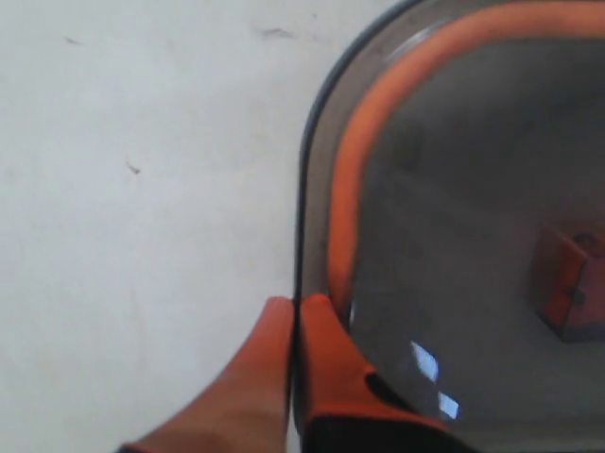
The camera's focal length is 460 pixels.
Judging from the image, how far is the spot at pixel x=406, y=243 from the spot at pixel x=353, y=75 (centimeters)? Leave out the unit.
5.5
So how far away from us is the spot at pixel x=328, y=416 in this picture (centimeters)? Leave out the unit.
6.8
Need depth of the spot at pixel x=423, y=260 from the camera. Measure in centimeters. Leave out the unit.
14.9
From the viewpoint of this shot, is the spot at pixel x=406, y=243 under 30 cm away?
Yes.
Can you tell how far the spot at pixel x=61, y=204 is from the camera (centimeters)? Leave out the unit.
15.0
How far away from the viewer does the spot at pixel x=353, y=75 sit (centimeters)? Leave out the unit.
13.0
